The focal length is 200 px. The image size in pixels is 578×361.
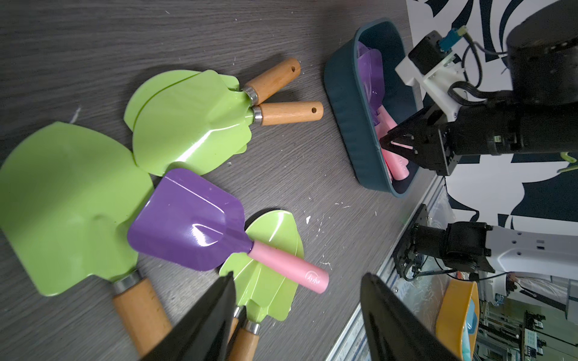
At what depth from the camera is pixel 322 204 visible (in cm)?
29.6

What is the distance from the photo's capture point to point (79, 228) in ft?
0.438

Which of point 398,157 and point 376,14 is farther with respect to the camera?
point 376,14

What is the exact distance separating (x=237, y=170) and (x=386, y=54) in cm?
31.6

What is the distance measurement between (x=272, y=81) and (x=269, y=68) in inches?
1.45

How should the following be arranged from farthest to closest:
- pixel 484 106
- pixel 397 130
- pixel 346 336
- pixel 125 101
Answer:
1. pixel 346 336
2. pixel 397 130
3. pixel 484 106
4. pixel 125 101

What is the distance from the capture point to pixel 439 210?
0.617 m

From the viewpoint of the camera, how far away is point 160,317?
14.8 cm

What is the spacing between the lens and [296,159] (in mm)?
263

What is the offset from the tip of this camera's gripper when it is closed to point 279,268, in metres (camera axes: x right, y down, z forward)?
(-0.015, 0.044, 0.118)

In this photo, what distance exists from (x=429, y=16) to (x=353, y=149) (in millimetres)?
497

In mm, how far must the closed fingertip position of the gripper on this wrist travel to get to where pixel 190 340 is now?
46

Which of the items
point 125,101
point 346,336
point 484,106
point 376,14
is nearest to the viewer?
point 125,101

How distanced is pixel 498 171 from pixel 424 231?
32.4cm

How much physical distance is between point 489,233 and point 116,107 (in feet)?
1.866

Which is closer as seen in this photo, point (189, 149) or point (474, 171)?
point (189, 149)

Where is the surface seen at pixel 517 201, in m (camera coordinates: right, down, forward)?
(0.631, 0.075, 0.570)

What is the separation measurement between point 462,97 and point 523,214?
60.3 cm

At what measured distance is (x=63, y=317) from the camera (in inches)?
5.26

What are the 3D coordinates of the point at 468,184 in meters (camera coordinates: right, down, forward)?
(0.549, 0.034, 0.636)

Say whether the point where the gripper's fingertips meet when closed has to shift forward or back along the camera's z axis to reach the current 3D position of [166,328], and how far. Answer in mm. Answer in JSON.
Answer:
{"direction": "forward", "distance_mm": 54}

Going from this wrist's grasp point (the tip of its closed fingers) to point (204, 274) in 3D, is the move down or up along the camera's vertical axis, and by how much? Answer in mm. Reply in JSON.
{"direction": "down", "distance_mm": 40}

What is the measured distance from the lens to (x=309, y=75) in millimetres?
279

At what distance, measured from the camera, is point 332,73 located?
272 millimetres

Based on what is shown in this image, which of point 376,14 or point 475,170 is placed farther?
point 475,170

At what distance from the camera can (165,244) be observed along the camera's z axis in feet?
0.537

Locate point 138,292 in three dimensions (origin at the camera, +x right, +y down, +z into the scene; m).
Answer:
(-0.111, 0.079, 0.143)
